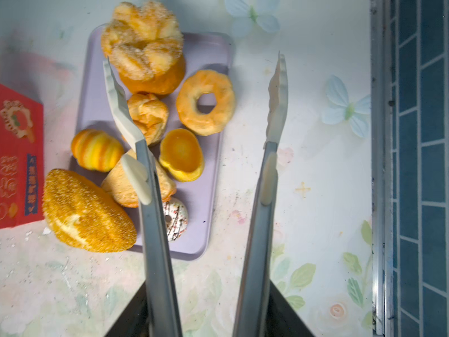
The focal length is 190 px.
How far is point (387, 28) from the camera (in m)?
0.381
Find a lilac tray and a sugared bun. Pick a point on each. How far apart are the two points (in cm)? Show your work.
Lilac tray: pixel (208, 48), depth ≈ 35.6 cm
Sugared bun: pixel (142, 36), depth ≈ 29.4 cm
Difference across the image ≈ 10.6 cm
Depth difference = 35.6 − 29.4 = 6.2 cm
Distance = √(difference across the image² + depth difference²) = √(10.6² + 6.2²) = 12.3 cm
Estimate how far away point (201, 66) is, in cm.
35.6
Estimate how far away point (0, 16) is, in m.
0.379
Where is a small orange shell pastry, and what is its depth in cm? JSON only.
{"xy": [148, 109], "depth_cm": 31.3}
